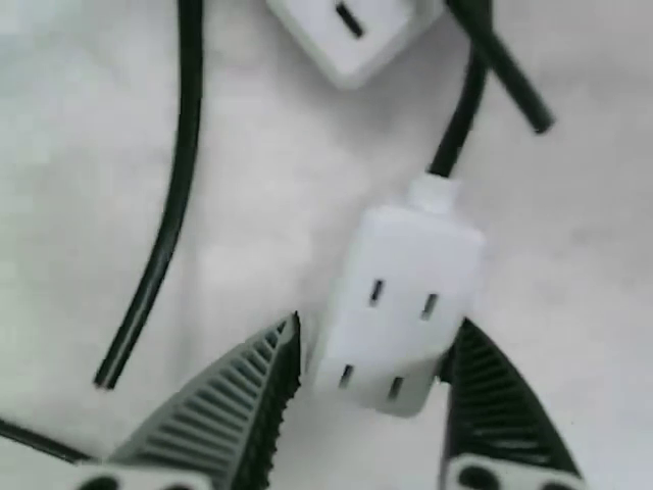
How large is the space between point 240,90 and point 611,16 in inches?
3.19

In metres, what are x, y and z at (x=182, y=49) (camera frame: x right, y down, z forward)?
(-0.031, -0.043, 0.101)

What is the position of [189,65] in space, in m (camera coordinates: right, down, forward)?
(-0.030, -0.039, 0.101)

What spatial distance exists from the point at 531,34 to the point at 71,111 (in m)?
0.11

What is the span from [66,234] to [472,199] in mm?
104

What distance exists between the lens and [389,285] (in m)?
0.10

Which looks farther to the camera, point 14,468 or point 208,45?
point 14,468

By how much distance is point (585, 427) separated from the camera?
0.13m

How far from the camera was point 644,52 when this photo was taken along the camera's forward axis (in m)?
0.10

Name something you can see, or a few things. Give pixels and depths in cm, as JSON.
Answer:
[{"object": "white outlet socket", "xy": [408, 276], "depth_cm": 10.0}, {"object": "white table", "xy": [254, 203], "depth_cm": 11.5}]

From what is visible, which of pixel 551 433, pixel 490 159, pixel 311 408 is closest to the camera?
pixel 551 433

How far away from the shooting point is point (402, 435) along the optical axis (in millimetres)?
138

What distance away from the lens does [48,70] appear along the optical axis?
107 mm

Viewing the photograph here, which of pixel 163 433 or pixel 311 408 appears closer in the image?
pixel 163 433

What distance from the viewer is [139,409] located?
0.14 meters

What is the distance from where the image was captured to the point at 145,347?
0.13 metres

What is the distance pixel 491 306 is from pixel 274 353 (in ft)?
0.19

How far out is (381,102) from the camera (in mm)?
105
